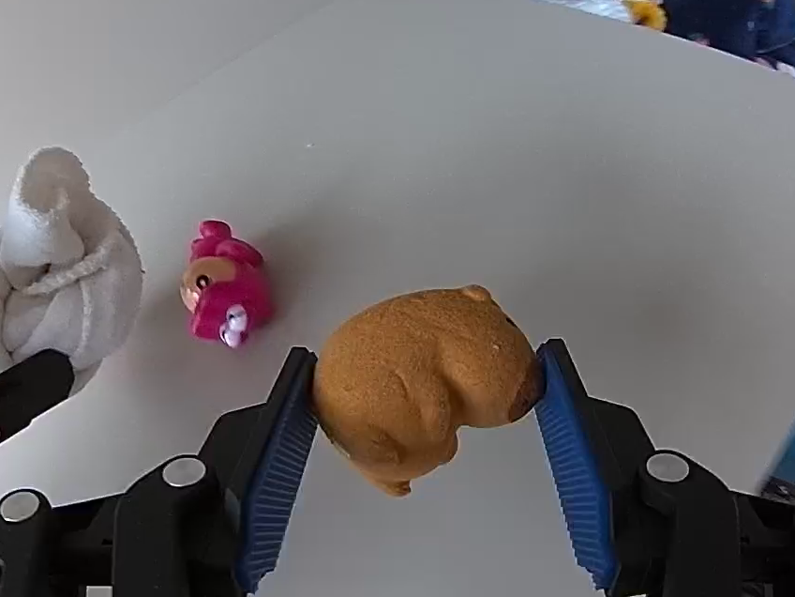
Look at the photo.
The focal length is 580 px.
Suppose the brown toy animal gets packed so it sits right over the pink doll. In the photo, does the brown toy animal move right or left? left
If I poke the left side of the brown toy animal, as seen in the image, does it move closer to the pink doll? no
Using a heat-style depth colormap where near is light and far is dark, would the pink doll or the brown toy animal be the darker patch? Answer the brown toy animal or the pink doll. the pink doll
